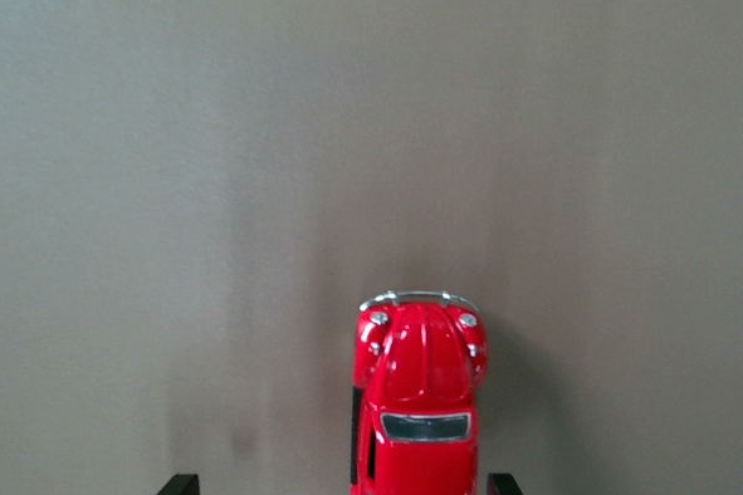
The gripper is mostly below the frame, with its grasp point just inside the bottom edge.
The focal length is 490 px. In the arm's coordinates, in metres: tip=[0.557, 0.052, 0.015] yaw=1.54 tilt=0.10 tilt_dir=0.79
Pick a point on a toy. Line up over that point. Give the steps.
Toy: at (418, 435)
Where the gripper would land: (344, 484)
Error right in the picture ~ 0.022 m
Error up in the picture ~ 0.027 m
Picture right, in the arm's axes = (cos(yaw), sin(yaw)) = (cos(1.54), sin(1.54)) = (0.031, 1.000)
Picture up, in the arm's axes = (-sin(yaw), cos(yaw)) = (-1.000, 0.031)
Move = error right * picture right + error up * picture up = 0.022 * (0.031, 1.000) + 0.027 * (-1.000, 0.031) = (-0.026, 0.023) m
Target = tip + move = (0.557, 0.052) + (-0.026, 0.023) = (0.531, 0.075) m
Distance to move = sqrt((-0.026)**2 + 0.023**2) = 0.035 m
Lined up to begin with (within 0.02 m)? 0.035 >= 0.02, so no
